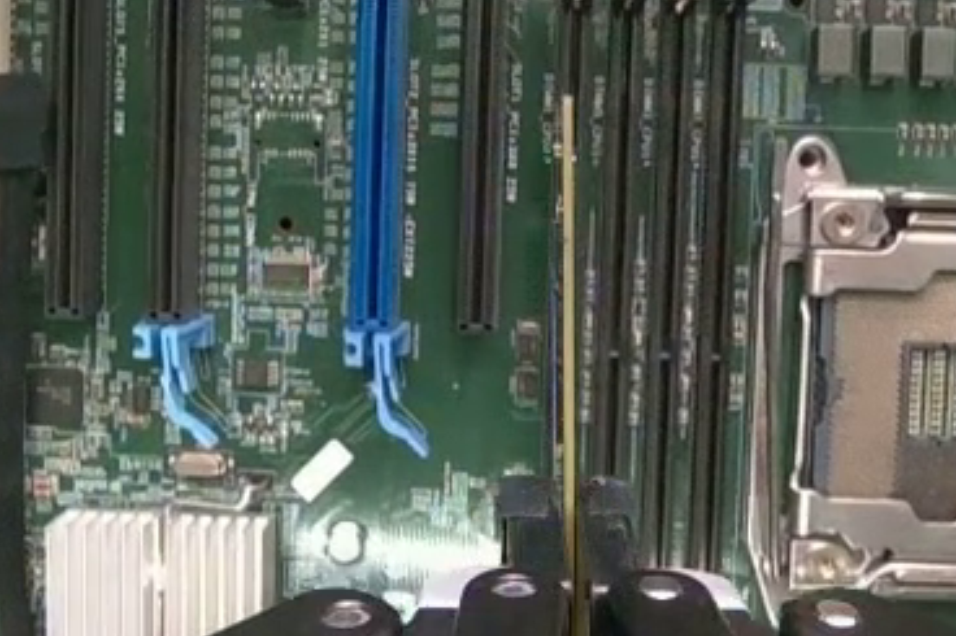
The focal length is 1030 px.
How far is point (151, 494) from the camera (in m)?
0.212
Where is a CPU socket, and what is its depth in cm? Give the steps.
Position in the image: (952, 364)
Endpoints: (935, 597), (948, 192)
Apparent span = sqrt((948 - 935)^2 + (597 - 192)^2) = 405 px
Real span: about 8.3 cm
Distance = focal length * real span / apparent span = 1030 * 8.3 / 405 = 21.1 cm
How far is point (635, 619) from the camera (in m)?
0.104
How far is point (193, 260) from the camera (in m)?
0.206
